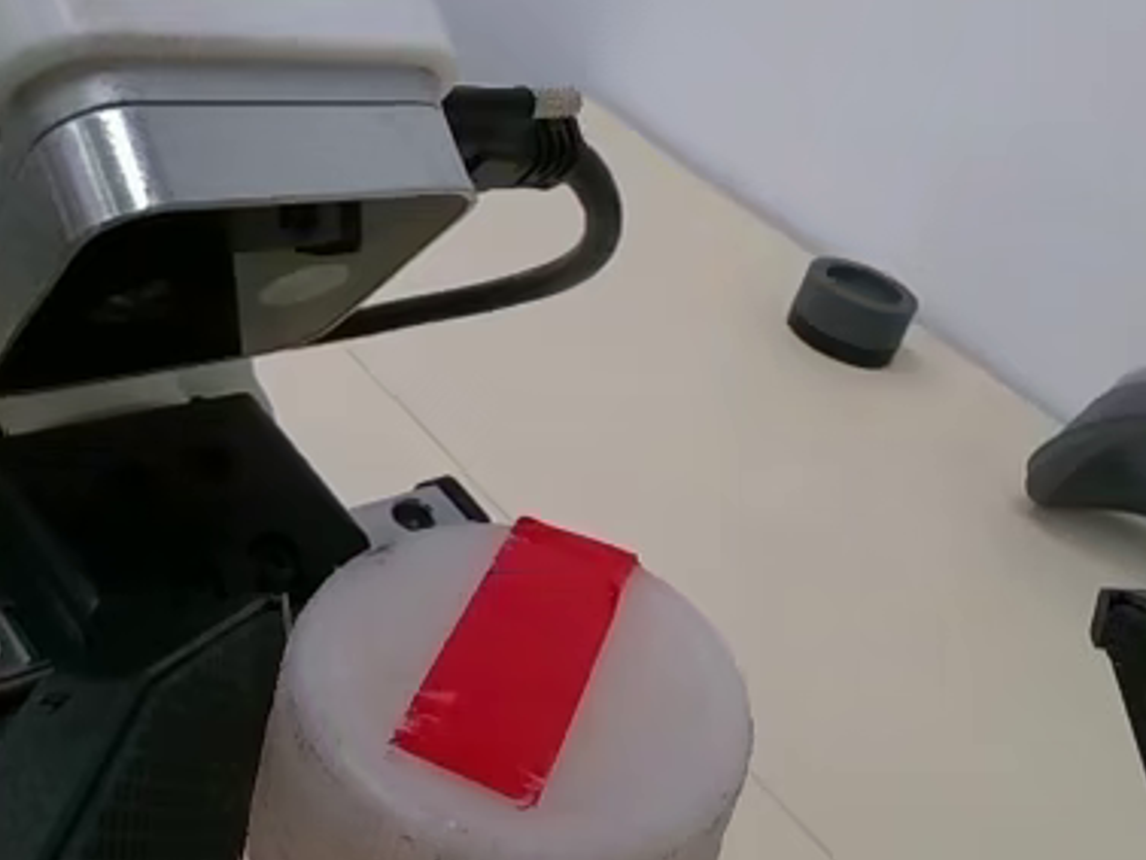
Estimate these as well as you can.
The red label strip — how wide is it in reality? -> 1.2 cm
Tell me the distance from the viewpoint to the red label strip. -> 9.3 cm
